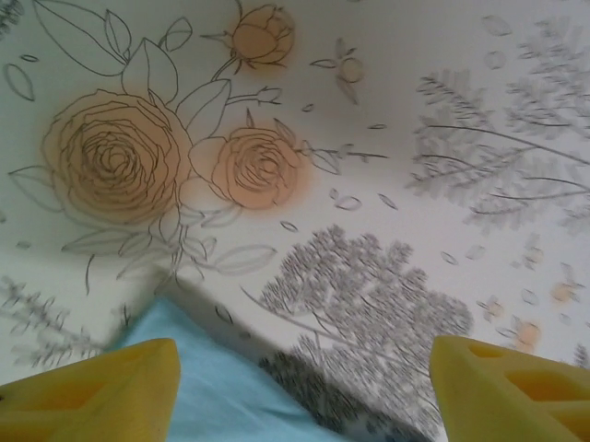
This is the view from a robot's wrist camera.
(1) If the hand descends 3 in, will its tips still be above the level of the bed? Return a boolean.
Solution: false
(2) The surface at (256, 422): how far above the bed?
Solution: Its height is 0.0 in.
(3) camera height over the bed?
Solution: The camera is at 4.6 in.
